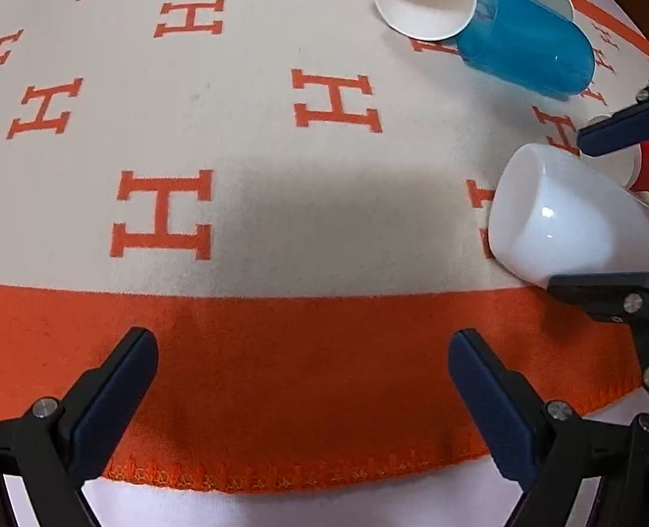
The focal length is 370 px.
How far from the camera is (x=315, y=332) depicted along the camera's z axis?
0.14 metres

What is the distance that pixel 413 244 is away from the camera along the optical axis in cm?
16.2

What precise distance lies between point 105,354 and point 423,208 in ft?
0.51

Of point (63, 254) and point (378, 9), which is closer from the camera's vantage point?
point (63, 254)

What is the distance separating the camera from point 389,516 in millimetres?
123

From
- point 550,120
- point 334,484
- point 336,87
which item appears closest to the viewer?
point 334,484

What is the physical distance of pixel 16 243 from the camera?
128 mm

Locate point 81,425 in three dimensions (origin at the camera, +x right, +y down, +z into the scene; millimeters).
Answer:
(-54, 38, 63)

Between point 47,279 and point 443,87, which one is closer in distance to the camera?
point 47,279

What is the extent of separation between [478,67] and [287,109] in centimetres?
14.9

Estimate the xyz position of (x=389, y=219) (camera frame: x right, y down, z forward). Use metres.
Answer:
(0.030, -0.020, 0.164)

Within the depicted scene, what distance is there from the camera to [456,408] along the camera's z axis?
0.464ft

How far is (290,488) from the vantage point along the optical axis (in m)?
0.12

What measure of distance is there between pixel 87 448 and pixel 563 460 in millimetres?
102

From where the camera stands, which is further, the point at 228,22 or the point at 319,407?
the point at 228,22

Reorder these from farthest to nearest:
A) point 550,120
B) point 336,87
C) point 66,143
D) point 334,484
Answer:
point 550,120, point 336,87, point 66,143, point 334,484

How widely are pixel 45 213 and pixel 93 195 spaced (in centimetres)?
2.8

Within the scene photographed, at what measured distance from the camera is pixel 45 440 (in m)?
0.05

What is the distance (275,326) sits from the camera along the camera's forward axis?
14.0 cm

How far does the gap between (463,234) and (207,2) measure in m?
0.22

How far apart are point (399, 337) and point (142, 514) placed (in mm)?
129

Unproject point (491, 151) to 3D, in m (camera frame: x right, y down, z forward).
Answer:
(0.099, -0.063, 0.191)

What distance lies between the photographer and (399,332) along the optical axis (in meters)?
0.15
